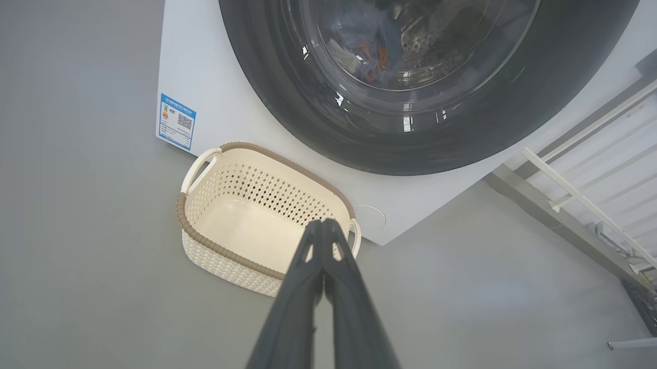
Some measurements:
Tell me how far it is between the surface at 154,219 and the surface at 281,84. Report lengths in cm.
approximately 30.4 cm
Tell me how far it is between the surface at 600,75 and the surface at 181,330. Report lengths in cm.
approximately 64.9 cm
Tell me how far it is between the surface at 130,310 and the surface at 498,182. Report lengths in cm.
approximately 145.3 cm
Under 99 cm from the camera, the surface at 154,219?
yes
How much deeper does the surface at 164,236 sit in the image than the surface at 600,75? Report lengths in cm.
approximately 11.0 cm
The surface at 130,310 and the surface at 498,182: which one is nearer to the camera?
the surface at 130,310
